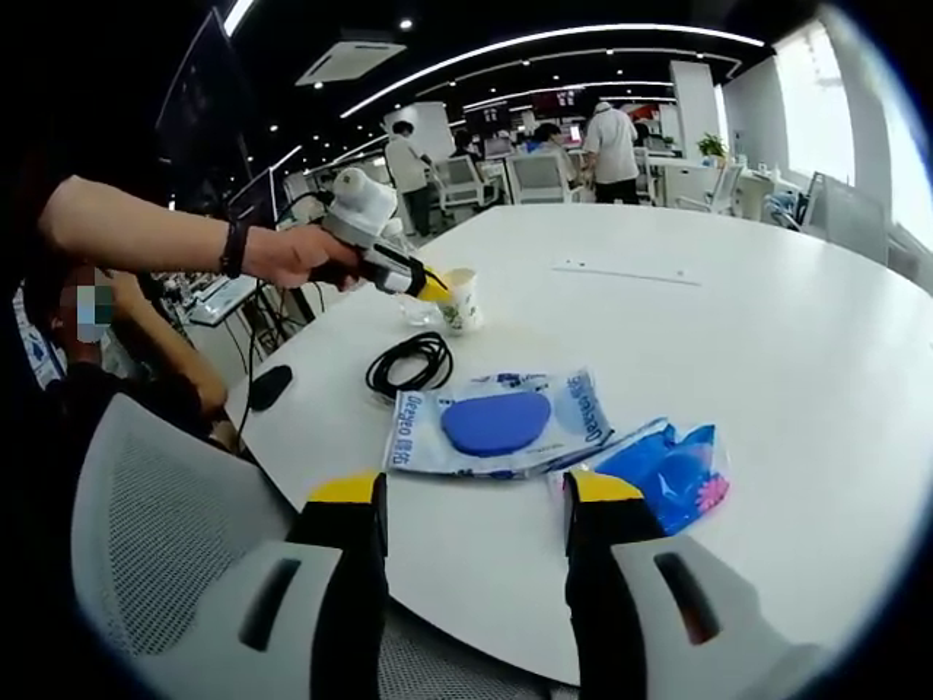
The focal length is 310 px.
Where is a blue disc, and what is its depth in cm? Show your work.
Location: (497, 425)
Endpoints: (445, 432), (548, 419)
Apparent span = √((548 − 445)² + (432 − 419)²) = 104 px
Real span ≈ 10.0 cm
Distance = focal length × real span ÷ apparent span = 310 × 10.0 ÷ 104 = 29.8 cm
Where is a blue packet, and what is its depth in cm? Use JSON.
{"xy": [666, 474], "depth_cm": 18.7}
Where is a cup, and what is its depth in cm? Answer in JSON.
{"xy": [461, 299], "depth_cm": 41.7}
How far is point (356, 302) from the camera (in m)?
0.661
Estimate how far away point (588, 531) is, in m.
0.069
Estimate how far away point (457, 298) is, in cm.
41.4
